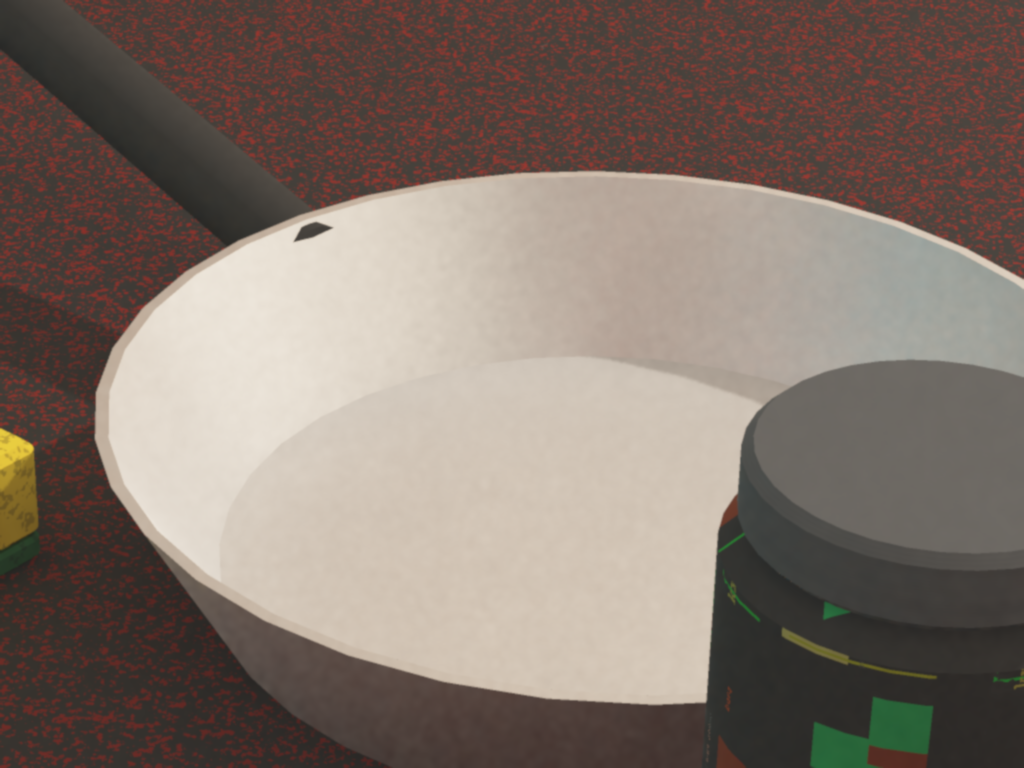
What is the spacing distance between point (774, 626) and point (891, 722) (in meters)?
0.03

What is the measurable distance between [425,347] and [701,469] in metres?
0.09

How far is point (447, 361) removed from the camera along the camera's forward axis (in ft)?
2.54

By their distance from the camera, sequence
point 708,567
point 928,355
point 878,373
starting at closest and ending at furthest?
point 878,373, point 708,567, point 928,355

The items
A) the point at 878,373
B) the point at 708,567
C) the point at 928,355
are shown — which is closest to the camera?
the point at 878,373

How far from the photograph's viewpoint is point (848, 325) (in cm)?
76.5

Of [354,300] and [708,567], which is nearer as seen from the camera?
[708,567]

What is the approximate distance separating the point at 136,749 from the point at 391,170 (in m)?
0.29

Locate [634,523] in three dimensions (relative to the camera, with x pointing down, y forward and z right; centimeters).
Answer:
(3.3, 71.1, 2.9)

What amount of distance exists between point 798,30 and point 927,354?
0.863 feet

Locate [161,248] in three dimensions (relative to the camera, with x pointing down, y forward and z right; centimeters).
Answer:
(-3.8, 83.9, -9.9)

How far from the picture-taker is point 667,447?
74.2cm

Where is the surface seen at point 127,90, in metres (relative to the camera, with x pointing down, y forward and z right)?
(-0.079, 0.795, -0.103)

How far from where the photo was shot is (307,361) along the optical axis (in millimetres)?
751

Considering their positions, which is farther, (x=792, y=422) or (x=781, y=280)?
(x=781, y=280)

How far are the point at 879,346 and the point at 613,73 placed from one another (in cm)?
22.3

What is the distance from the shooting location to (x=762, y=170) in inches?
35.16

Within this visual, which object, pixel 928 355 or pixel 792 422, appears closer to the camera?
pixel 792 422

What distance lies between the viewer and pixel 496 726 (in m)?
0.59

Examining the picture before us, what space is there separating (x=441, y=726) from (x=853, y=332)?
0.21 meters

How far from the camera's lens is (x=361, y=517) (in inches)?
27.96

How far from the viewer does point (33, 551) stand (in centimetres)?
69.6

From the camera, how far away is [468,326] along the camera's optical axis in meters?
0.78
